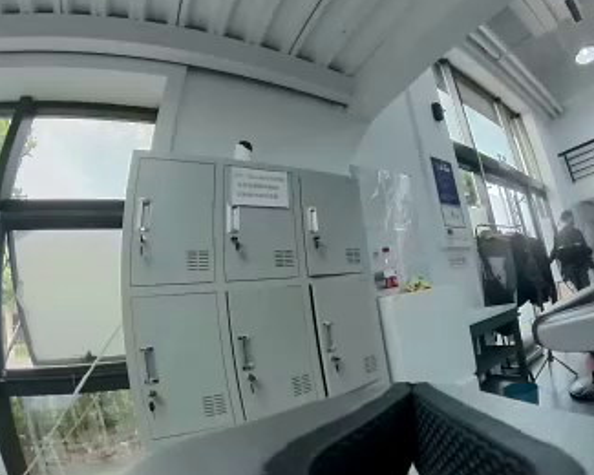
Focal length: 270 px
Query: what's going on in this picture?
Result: it's an indoor room with a grey metal locker cabinet by a window, dark clothes hanging on a rack and a person in dark clothing off to the right.
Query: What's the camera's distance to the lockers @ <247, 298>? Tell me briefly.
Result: Maybe 3.2 ft.
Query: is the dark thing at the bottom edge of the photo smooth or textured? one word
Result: textured
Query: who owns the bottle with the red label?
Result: i can't tell who owns it from a photo.
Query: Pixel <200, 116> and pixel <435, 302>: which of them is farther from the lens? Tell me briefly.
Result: Pixel <200, 116> is deeper.
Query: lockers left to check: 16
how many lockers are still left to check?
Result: 16 lockers
